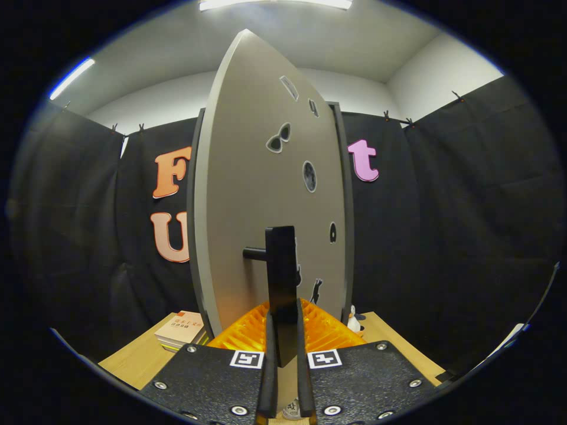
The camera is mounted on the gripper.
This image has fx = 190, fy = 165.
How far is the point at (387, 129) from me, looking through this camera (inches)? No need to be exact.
42 inches.
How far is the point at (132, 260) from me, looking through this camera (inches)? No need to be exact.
31 inches.
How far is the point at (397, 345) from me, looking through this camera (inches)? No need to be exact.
18 inches.
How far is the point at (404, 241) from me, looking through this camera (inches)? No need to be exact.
39 inches.
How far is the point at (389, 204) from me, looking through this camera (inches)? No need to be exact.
40 inches.
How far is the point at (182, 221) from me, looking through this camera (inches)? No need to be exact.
33 inches.
